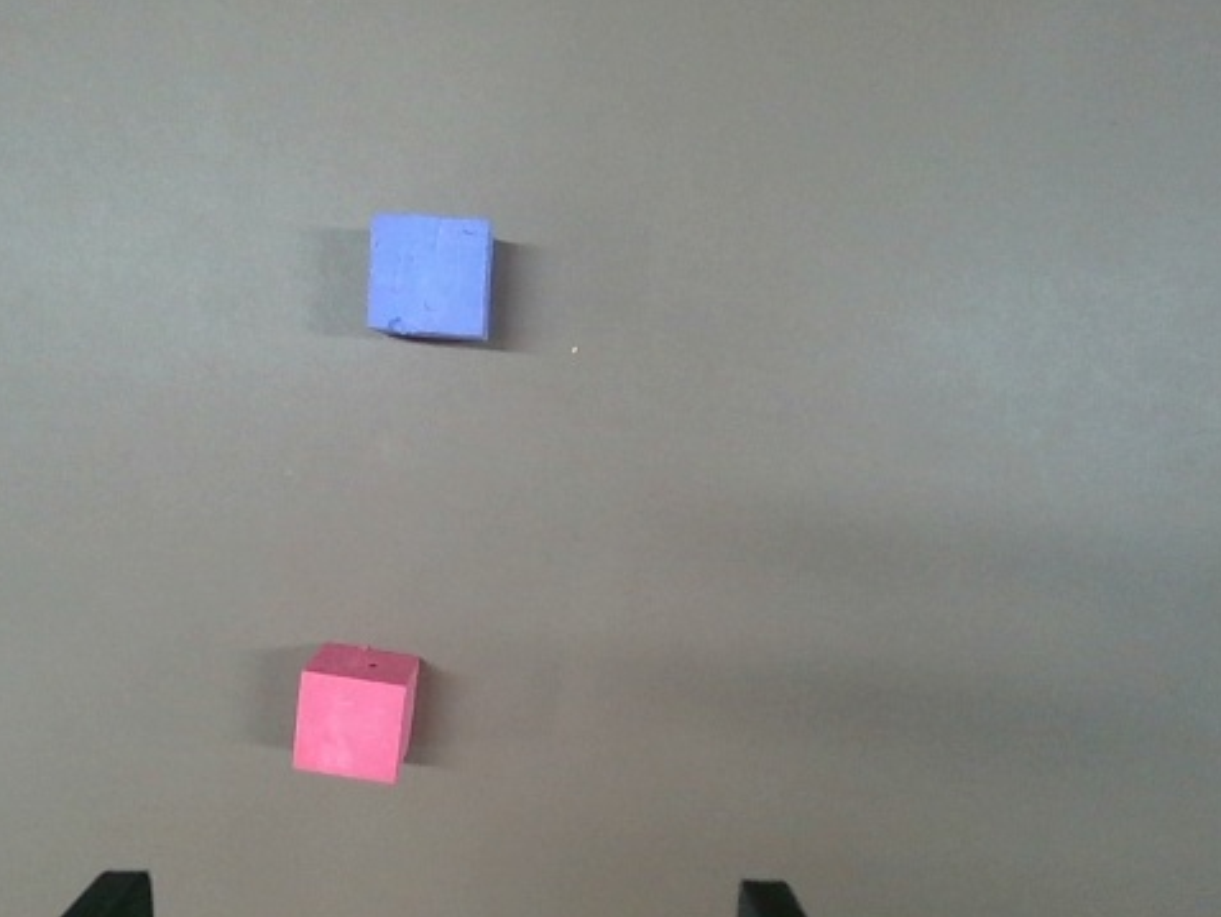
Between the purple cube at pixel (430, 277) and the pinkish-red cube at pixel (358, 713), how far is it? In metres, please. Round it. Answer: 0.24 metres
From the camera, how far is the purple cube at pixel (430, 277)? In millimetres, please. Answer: 511 millimetres
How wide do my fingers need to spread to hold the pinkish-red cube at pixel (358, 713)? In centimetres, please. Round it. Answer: 7 centimetres
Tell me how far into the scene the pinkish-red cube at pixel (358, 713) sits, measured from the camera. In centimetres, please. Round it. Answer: 55 centimetres
